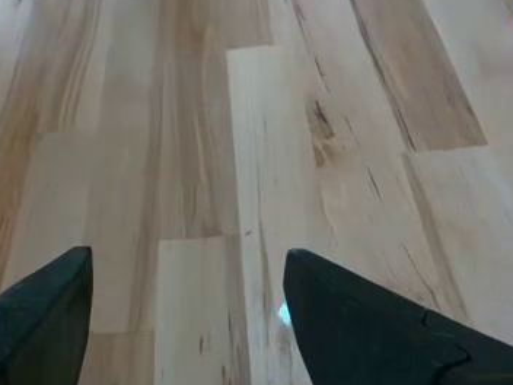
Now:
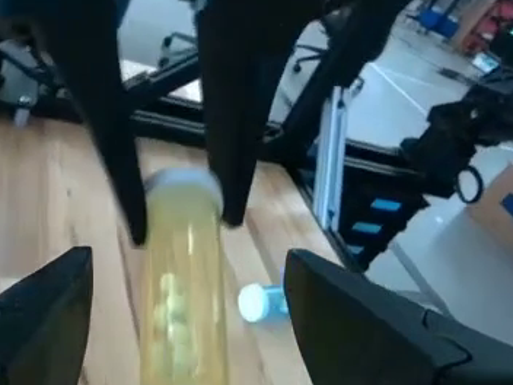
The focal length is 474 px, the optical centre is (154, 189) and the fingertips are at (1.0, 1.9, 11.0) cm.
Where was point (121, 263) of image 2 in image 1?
[352, 7]
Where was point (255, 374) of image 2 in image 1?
out of view
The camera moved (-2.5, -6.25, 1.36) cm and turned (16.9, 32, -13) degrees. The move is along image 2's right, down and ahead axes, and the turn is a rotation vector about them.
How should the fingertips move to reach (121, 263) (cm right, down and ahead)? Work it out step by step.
Match in image 1: (352, 7)
Lens distortion: small
With the camera's turn undone = (352, 7) rotated by (-16.9, -32, 13) degrees = (90, 179)
Disparity in y = 179 - 263 = -84 px
Pixels from centre = 179 - 189 = -10 px
Depth = (focal length × move down - pixels from centre × move ahead) / disparity = (474 × (-6.25) - (-10) × 1.36) / (-84) = (-2962.5 - (-13.6)) / (-84) = -2948.9 / (-84) = 35.1 cm
Right of the camera = (x - centre x) × depth / focal length = (121 - 154) × 35.1 / 474 = -2.4 cm
Down from the camera = (y - centre y) × depth / focal length = (263 - 189) × 35.1 / 474 = 5.5 cm
Offset = (right, down, depth) - fingertips = (-2.4, 5.5, 35.1) - (1.0, 1.9, 11.0) = (-3.4, 3.6, 24.1) cm
Is that point where the fingertips would close? no
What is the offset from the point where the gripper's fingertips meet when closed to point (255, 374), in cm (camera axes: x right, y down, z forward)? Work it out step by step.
Match in image 1: out of view, so can't triangulate
Depth by eye ≈ 31.9 cm
Right of the camera = (x - centre x) × depth / focal length = (255 - 154) × 31.9 / 474 = 6.8 cm
Down from the camera = (y - centre y) × depth / focal length = (374 - 189) × 31.9 / 474 = 12.5 cm
Offset = (right, down, depth) - fingertips = (6.8, 12.5, 31.9) - (1.0, 1.9, 11.0) = (5.8, 10.6, 20.9) cm
Is that point where the fingertips would close? no
